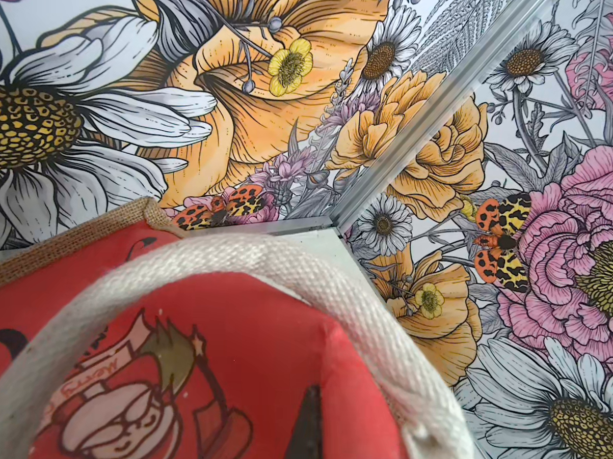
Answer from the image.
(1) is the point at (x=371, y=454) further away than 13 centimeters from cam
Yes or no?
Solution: No.
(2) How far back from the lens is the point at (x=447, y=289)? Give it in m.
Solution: It's roughly 0.644 meters from the lens.
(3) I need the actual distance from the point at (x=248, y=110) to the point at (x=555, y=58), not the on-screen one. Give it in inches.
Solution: Straight line: 19.1 inches.
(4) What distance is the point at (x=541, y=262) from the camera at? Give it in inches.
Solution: The camera is 21.3 inches from the point at (x=541, y=262).
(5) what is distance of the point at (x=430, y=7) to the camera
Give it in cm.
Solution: Roughly 42.1 centimeters.
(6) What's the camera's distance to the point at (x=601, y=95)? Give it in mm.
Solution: Roughly 469 millimeters from the viewpoint.
